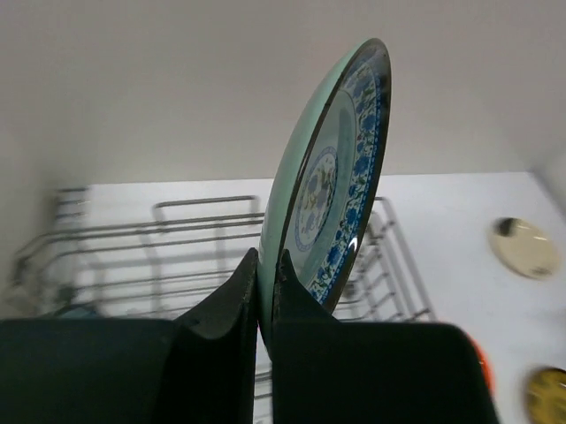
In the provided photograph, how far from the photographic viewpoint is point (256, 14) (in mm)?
444

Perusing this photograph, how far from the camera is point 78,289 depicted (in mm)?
553

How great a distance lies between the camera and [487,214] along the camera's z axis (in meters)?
0.821

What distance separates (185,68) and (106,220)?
0.318 metres

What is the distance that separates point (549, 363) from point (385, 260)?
13.77 inches

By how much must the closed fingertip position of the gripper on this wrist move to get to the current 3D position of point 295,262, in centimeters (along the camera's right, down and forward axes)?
(1.3, 1.0, 4.3)

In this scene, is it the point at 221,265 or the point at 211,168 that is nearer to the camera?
the point at 221,265

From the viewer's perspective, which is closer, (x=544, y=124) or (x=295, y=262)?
(x=295, y=262)

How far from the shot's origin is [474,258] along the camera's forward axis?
741 millimetres

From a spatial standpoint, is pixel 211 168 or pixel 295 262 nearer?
pixel 295 262

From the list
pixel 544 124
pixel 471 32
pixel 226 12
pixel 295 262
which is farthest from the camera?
pixel 544 124

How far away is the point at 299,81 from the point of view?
21.56 inches

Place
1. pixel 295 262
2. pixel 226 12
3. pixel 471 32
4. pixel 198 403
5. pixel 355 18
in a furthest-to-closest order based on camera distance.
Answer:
pixel 471 32 → pixel 355 18 → pixel 226 12 → pixel 295 262 → pixel 198 403

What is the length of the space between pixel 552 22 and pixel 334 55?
1.164 ft

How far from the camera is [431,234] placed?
75.4cm

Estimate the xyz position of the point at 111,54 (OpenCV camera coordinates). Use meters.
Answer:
(-0.225, -0.212, 0.452)

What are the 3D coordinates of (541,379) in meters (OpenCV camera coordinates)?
(0.462, 0.294, 0.615)

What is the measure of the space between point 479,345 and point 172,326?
741mm

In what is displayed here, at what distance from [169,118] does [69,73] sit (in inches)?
5.79

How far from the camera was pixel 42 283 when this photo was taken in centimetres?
49.3

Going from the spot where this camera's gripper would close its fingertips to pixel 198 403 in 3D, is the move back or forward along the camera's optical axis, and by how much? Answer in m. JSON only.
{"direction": "back", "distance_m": 0.104}

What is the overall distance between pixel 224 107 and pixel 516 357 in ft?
2.260

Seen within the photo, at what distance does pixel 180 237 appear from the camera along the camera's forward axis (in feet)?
2.102

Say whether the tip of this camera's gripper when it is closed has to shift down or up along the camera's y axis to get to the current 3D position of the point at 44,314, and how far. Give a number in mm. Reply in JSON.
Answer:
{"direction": "down", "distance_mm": 126}

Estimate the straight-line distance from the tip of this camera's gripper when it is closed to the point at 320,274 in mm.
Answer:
76

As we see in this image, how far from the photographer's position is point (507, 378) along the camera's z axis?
608 millimetres

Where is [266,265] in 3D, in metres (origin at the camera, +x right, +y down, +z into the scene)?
(-0.005, 0.017, 0.115)
